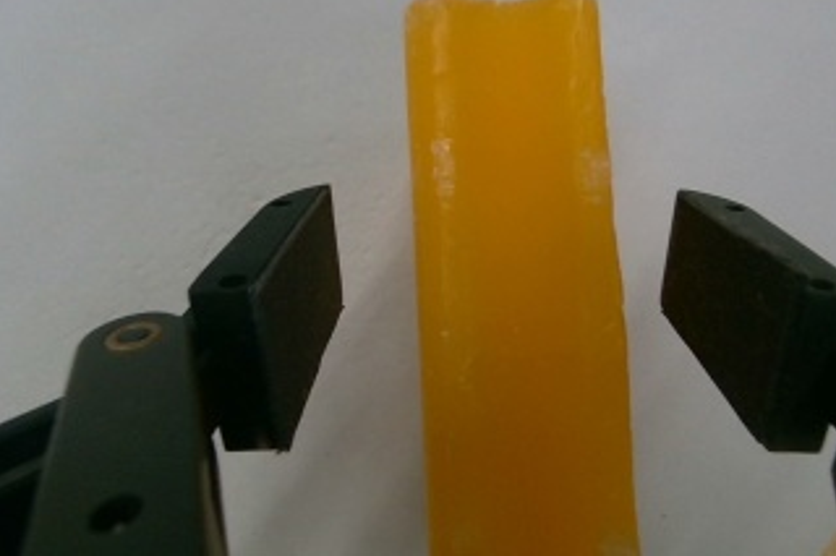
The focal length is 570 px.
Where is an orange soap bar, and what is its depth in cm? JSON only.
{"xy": [515, 259], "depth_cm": 8.8}
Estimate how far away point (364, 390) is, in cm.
14.1
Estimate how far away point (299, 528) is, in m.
0.136
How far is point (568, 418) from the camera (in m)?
0.076
